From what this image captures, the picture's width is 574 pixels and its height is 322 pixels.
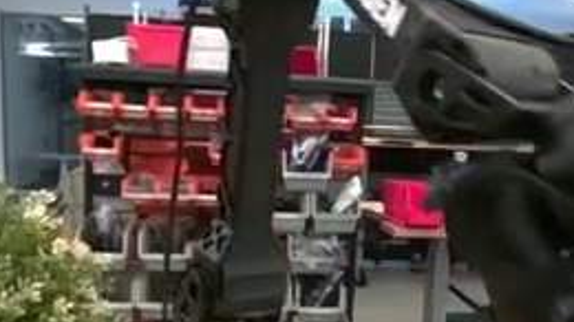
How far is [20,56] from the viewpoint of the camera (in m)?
5.15

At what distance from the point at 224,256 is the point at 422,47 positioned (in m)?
0.29

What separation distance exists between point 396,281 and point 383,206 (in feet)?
6.66

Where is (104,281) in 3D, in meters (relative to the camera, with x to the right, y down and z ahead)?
(-0.127, 0.086, 0.504)

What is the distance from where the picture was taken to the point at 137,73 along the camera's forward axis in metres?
2.52

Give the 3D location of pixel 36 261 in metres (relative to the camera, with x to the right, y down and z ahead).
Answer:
(-0.157, 0.065, 0.457)

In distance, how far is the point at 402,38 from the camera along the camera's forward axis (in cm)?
40.0

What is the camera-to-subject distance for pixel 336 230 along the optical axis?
7.918ft

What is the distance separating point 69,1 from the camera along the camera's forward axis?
5.21 m

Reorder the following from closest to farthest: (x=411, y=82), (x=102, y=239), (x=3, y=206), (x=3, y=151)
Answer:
(x=411, y=82), (x=3, y=206), (x=102, y=239), (x=3, y=151)

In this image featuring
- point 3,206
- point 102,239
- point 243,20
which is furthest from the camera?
point 102,239

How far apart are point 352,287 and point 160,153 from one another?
2.733 feet

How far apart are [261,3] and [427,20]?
0.20 metres

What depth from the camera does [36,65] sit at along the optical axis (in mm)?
5158

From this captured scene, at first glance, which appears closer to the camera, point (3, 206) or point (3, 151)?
point (3, 206)

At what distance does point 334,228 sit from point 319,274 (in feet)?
0.65

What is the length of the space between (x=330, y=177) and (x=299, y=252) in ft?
0.92

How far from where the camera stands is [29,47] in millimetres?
5159

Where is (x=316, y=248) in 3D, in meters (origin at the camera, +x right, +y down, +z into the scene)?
(0.106, 0.304, 2.441)

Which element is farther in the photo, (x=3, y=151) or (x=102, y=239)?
(x=3, y=151)

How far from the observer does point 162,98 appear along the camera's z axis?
2.48 metres

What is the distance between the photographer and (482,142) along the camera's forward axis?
34.2 cm
